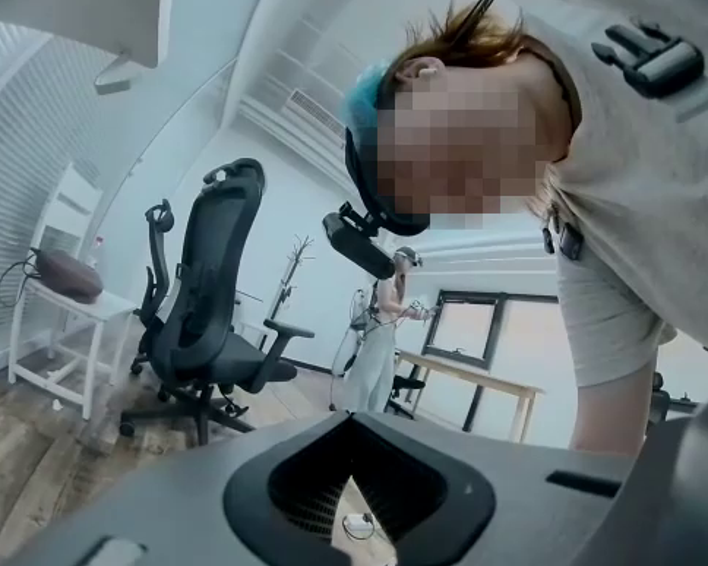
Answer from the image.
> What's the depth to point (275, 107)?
2.48 meters.
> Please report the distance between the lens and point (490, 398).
2.09 meters.
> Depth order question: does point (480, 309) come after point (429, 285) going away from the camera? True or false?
False.
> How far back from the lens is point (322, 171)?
3.29 meters.
